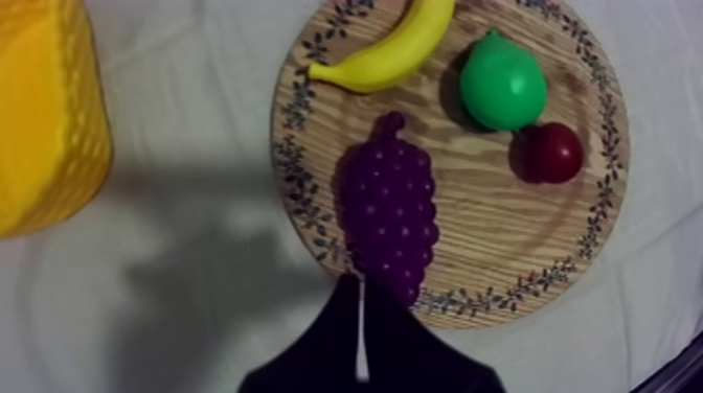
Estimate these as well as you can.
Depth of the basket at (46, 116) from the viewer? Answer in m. 0.296 meters.
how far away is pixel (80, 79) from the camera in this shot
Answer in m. 0.218 meters.
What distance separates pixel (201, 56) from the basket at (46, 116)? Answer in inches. 6.6 inches.
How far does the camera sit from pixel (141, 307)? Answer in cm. 30.9 centimeters.
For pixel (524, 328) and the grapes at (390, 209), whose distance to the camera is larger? Pixel (524, 328).
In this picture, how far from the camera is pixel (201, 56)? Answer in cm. 30.9 centimeters.
